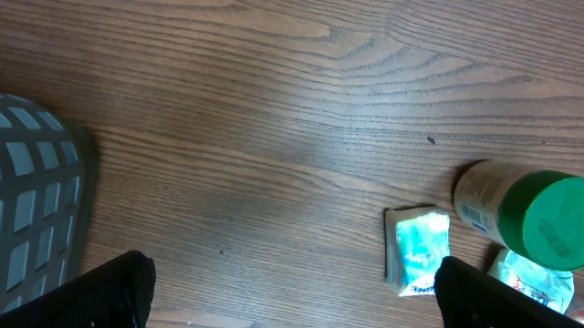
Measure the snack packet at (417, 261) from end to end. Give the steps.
True span ~ 7.5 cm
Edges: (417, 209), (418, 294)
Span in pixels = sqrt((418 - 417)**2 + (294 - 209)**2) = 85 px
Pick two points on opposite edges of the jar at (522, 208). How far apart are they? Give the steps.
True span ~ 6.2 cm
Edges: (514, 251), (530, 166)
Span in pixels = sqrt((530 - 514)**2 + (251 - 166)**2) = 86 px
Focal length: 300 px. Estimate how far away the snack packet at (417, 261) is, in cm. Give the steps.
Distance from the camera = focal length * true span / span in pixels = 300 * 7.5 / 85 = 26.5 cm
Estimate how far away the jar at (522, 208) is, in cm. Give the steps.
Distance from the camera = focal length * true span / span in pixels = 300 * 6.2 / 86 = 21.6 cm
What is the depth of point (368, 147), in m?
0.27
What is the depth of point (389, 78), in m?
0.26
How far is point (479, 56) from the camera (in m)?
0.26
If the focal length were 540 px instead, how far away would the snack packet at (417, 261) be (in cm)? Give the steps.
Distance from the camera = focal length * true span / span in pixels = 540 * 7.5 / 85 = 47.6 cm
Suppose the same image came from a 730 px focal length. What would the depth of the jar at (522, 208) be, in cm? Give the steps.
Distance from the camera = focal length * true span / span in pixels = 730 * 6.2 / 86 = 52.6 cm
